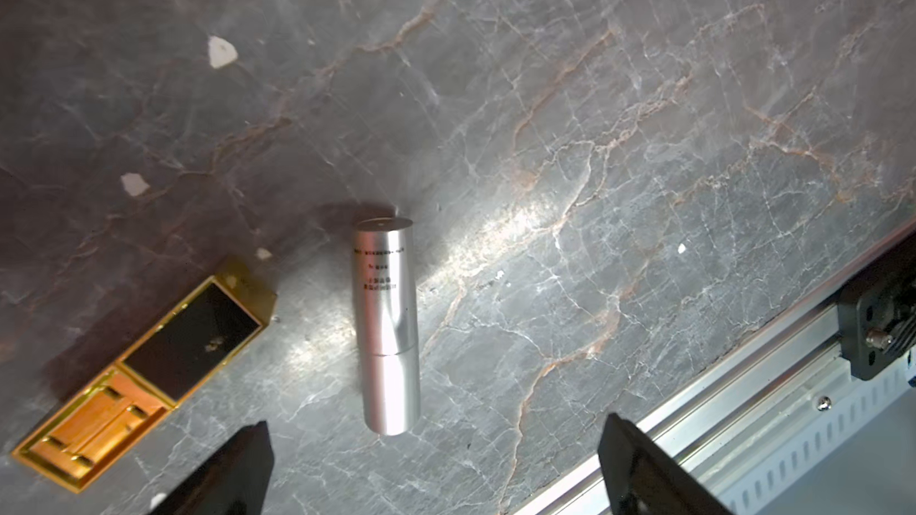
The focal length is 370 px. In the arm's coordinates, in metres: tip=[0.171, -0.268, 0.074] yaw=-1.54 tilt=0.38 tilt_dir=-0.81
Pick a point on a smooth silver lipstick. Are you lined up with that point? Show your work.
Smooth silver lipstick: pixel (385, 325)
Going straight down, the gripper lands at: (400, 345)
Gap right in the image ~ -0.005 m
Gap up in the image ~ 0.008 m
Image right, in the arm's axes = (cos(yaw), sin(yaw)) = (cos(-1.54), sin(-1.54)) = (0.031, -1.000)
Image up, in the arm's axes = (-sin(yaw), cos(yaw)) = (1.000, 0.031)
Move = gap right * image right + gap up * image up = -0.005 * (0.031, -1.000) + 0.008 * (1.000, 0.031) = (0.008, 0.005) m
Goal = tip + move = (0.171, -0.268) + (0.008, 0.005) = (0.179, -0.263) m
Distance to move = sqrt(0.008**2 + 0.005**2) = 0.009 m
Lined up (within 0.02 m)? 0.009 < 0.02, so yes
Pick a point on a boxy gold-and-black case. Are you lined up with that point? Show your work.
Boxy gold-and-black case: pixel (150, 372)
Going straight down, the gripper lands at: (400, 345)
Gap right in the image ~ -0.078 m
Gap up in the image ~ 0.005 m, ignoring height (the point only appears below the landing spot because of the viewpoint)
Image right, in the arm's axes = (cos(yaw), sin(yaw)) = (cos(-1.54), sin(-1.54)) = (0.031, -1.000)
Image up, in the arm's axes = (-sin(yaw), cos(yaw)) = (1.000, 0.031)
Move = gap right * image right + gap up * image up = -0.078 * (0.031, -1.000) + 0.005 * (1.000, 0.031) = (0.003, 0.078) m
Goal = tip + move = (0.171, -0.268) + (0.003, 0.078) = (0.174, -0.190) m
Distance to move = sqrt(0.003**2 + 0.078**2) = 0.078 m
Lined up (within 0.02 m)? 0.078 >= 0.02, so no
